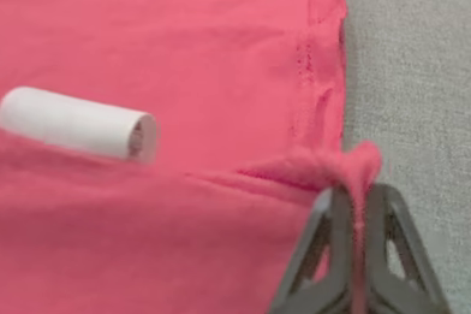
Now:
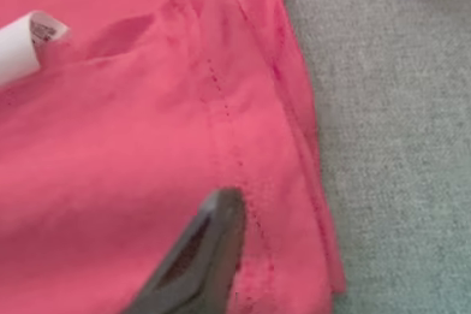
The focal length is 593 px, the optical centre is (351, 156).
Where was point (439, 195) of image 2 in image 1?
out of view
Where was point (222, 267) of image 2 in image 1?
on the gripper
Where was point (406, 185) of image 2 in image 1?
out of view
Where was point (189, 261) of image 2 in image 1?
on the gripper
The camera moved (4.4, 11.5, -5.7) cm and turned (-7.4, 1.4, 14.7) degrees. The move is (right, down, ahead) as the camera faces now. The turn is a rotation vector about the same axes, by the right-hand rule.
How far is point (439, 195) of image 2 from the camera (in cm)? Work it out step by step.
Same point in image 1: out of view, so can't triangulate
Depth by eye: about 14.1 cm
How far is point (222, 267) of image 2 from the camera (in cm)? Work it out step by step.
Same point in image 1: it moves with the camera, so can't triangulate
Depth by eye: about 9.1 cm
